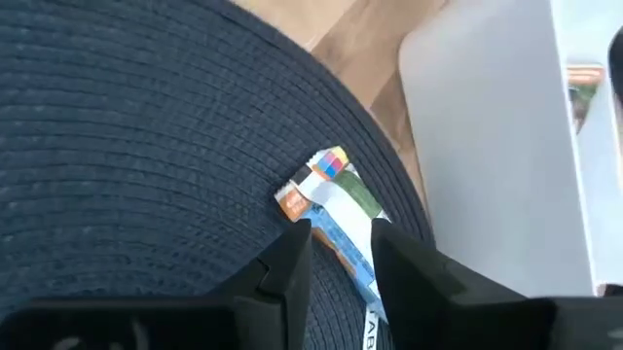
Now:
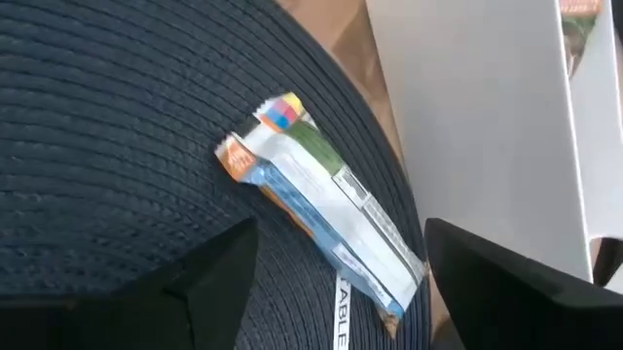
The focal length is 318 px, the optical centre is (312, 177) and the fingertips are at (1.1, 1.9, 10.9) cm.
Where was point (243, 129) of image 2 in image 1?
[299, 177]
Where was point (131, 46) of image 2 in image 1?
[214, 106]
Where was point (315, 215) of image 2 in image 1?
[357, 254]
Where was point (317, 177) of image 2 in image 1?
[360, 220]
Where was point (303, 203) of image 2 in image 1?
[347, 243]
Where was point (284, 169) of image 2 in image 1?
[333, 213]
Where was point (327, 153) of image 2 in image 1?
[368, 199]
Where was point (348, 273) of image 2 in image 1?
[377, 305]
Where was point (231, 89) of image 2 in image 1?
[288, 142]
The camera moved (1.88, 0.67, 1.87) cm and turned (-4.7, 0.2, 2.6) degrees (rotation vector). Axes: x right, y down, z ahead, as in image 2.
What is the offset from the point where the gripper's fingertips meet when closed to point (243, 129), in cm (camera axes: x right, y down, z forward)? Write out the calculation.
In image 1: (299, 177)
Lens distortion: small
With the camera's turn undone = (299, 177) rotated by (4.7, -0.2, -2.6) degrees = (297, 151)
Shift in x = 297 − 243 = 54 px
Pixels from centre = 297 − 312 = -15 px
Depth = (focal length × move right − pixels from centre × move ahead) / shift = (318 × 1.88 − (-15) × 1.87) / 54 = (597.84 − (-28.05)) / 54 = 625.89 / 54 = 11.6 cm
Right of the camera = (x − centre x) × depth / focal length = (243 − 312) × 11.6 / 318 = -2.5 cm
Down from the camera = (y − centre y) × depth / focal length = (129 − 177) × 11.6 / 318 = -1.8 cm
Offset = (right, down, depth) − fingertips = (-2.5, -1.8, 11.6) − (1.1, 1.9, 10.9) = (-3.6, -3.7, 0.7) cm
Would the fingertips close on that exact spot? no
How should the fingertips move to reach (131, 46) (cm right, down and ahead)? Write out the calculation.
In image 1: (214, 106)
Lens distortion: small
With the camera's turn undone = (214, 106) rotated by (4.7, -0.2, -2.6) degrees = (207, 83)
Shift in x = 207 − 131 = 76 px
Pixels from centre = 207 − 312 = -105 px
Depth = (focal length × move right − pixels from centre × move ahead) / shift = (318 × 1.88 − (-105) × 1.87) / 76 = (597.84 − (-196.35)) / 76 = 794.19 / 76 = 10.4 cm
Right of the camera = (x − centre x) × depth / focal length = (131 − 312) × 10.4 / 318 = -5.9 cm
Down from the camera = (y − centre y) × depth / focal length = (46 − 177) × 10.4 / 318 = -4.3 cm
Offset = (right, down, depth) − fingertips = (-5.9, -4.3, 10.4) − (1.1, 1.9, 10.9) = (-7.0, -6.2, -0.5) cm
Would the fingertips close on that exact spot? no
